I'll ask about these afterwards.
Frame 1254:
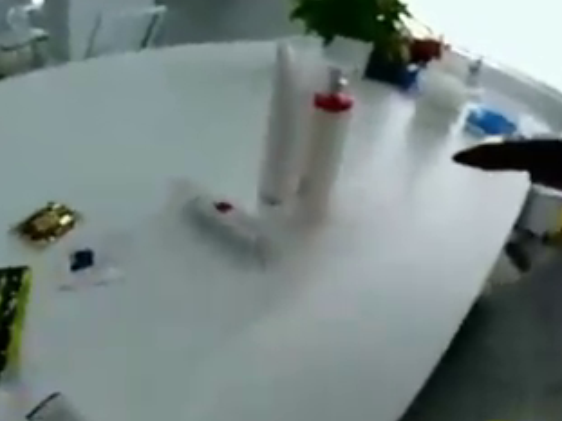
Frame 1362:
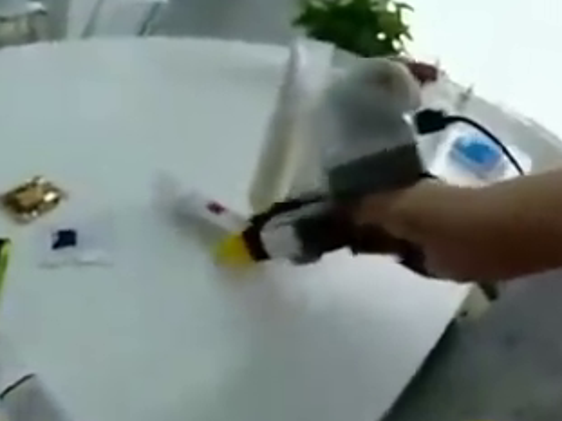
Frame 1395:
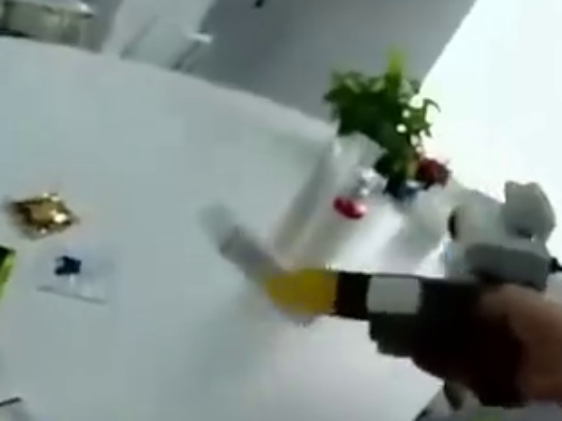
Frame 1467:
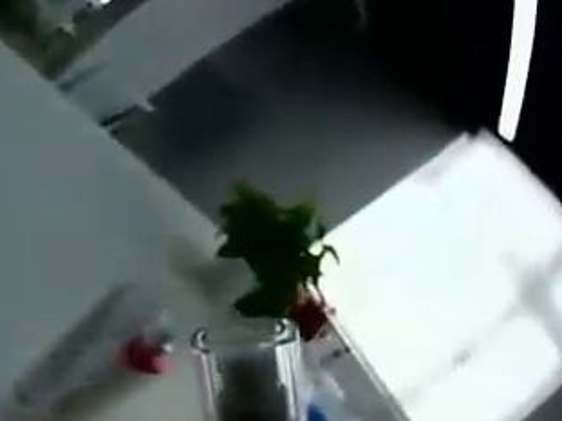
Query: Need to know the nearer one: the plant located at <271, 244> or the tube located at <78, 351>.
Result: the tube
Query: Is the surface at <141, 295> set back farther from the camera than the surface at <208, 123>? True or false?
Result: false
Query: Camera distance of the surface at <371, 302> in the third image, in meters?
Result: 0.215m
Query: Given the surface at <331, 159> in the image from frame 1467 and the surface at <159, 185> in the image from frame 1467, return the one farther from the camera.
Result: the surface at <331, 159> in the image from frame 1467
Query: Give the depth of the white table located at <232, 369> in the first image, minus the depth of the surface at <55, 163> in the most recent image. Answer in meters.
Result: -0.414m
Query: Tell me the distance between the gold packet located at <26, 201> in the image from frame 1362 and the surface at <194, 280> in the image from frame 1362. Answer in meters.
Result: 0.193m
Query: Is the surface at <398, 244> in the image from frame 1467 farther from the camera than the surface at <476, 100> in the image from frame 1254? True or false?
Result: true
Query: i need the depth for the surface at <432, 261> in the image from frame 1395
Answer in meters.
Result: 0.891m
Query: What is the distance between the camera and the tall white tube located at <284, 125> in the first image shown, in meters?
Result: 0.326m
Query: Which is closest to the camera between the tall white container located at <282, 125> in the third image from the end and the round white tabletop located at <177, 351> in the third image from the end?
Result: the round white tabletop
